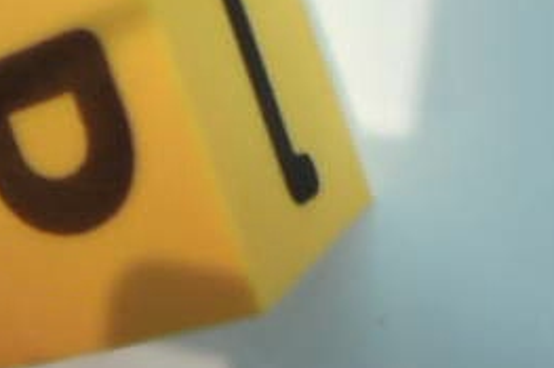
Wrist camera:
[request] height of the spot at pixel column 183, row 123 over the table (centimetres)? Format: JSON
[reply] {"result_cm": 4.9}
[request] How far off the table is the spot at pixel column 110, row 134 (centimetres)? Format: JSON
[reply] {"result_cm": 5.0}
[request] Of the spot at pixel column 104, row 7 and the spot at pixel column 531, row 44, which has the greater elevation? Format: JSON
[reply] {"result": "spot at pixel column 104, row 7"}
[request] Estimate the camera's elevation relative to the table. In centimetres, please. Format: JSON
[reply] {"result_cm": 14.1}
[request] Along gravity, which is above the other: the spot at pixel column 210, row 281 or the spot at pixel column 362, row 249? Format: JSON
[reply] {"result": "spot at pixel column 210, row 281"}
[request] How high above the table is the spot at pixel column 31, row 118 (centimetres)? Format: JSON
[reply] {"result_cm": 5.0}
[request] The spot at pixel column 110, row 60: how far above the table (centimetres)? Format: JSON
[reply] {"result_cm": 4.9}
